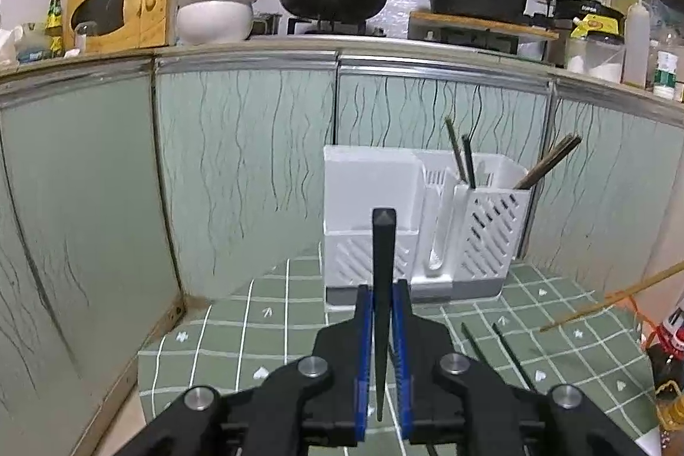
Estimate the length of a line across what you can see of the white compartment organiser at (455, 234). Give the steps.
Real span: about 18.5 cm
Edges: (426, 299), (427, 150)
Apparent span = sqrt((427 - 426)^2 + (299 - 150)^2) = 149 px
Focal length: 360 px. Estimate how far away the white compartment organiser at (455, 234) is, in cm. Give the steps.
Depth = focal length * real span / apparent span = 360 * 18.5 / 149 = 44.7 cm
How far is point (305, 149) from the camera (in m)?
0.758
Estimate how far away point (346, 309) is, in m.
0.428
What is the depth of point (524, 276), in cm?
53.4
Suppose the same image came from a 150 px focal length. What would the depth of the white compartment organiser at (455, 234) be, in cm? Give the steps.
Depth = focal length * real span / apparent span = 150 * 18.5 / 149 = 18.6 cm
